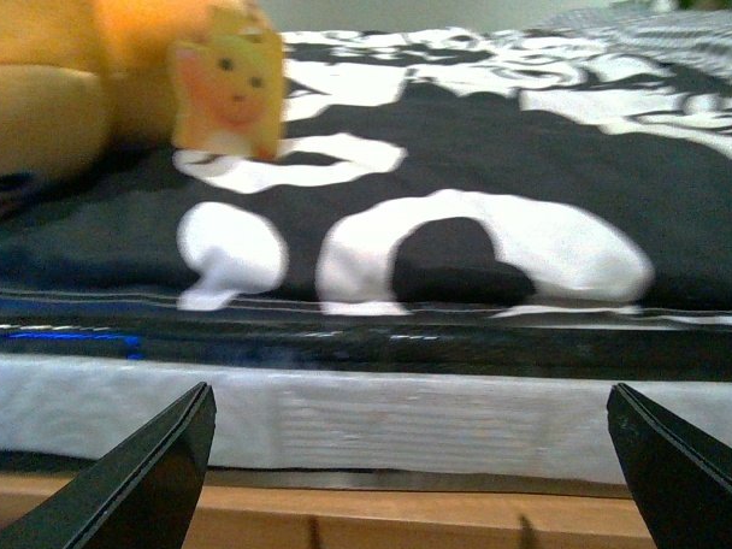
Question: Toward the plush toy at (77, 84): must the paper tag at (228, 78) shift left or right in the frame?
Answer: Left.

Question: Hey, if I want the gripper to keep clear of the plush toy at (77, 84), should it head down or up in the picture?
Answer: Down.

